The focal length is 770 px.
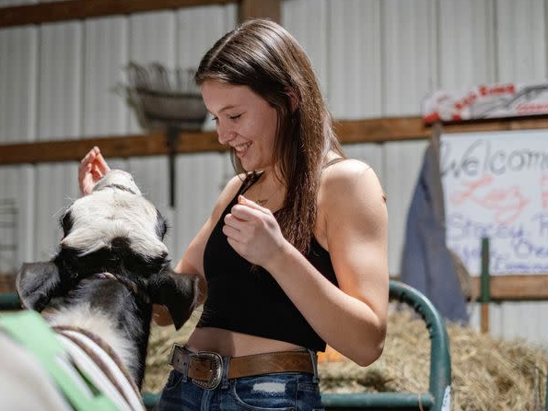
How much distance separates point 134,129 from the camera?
21.1ft

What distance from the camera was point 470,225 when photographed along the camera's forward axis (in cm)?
535

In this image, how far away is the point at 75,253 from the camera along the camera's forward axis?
5.21 ft

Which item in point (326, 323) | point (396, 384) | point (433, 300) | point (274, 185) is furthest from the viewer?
point (433, 300)

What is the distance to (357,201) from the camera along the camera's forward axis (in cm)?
152

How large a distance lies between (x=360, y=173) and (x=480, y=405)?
205 centimetres

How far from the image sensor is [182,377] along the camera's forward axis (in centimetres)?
157

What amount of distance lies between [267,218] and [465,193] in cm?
427

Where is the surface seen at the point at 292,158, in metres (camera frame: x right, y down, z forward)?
(0.04, -0.10, 1.62)

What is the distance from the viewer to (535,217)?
207 inches

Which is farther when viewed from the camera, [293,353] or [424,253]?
[424,253]

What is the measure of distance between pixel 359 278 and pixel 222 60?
54cm

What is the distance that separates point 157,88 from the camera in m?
6.13

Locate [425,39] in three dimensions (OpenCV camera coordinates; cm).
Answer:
(112, -123, 571)

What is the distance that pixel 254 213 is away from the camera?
4.38 ft

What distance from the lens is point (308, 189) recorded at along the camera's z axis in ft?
5.14

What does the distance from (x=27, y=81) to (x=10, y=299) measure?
4.97m

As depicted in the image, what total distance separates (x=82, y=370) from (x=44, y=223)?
18.5 ft

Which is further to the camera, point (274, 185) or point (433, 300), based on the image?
point (433, 300)

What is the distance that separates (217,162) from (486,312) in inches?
92.1

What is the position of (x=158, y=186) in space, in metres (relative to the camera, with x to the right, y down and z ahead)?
(-0.93, -0.15, 6.23)

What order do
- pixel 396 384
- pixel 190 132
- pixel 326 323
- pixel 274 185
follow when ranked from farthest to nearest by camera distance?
pixel 190 132, pixel 396 384, pixel 274 185, pixel 326 323

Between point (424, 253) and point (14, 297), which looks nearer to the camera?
point (14, 297)
